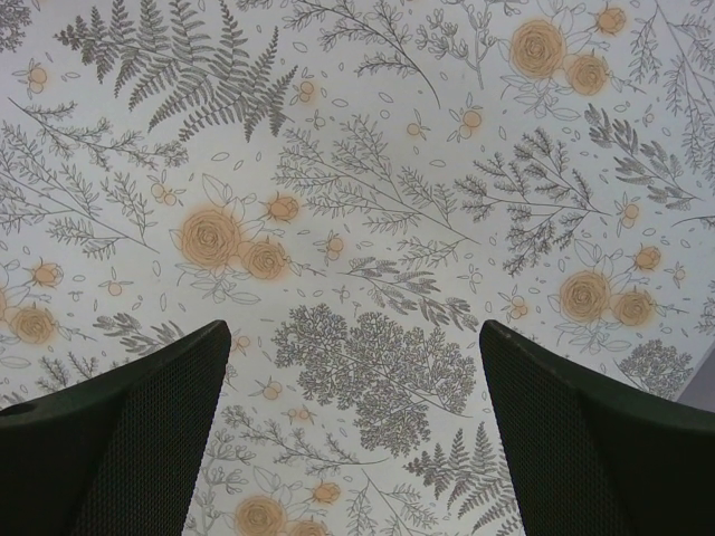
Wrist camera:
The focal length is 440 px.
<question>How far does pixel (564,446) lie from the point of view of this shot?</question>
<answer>Estimated at 88 mm.</answer>
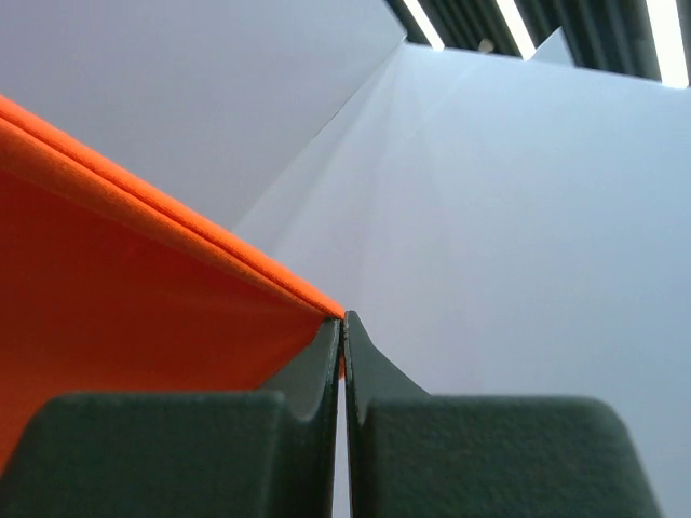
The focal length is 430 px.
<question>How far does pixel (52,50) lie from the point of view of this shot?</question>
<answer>Estimated at 611 mm.</answer>
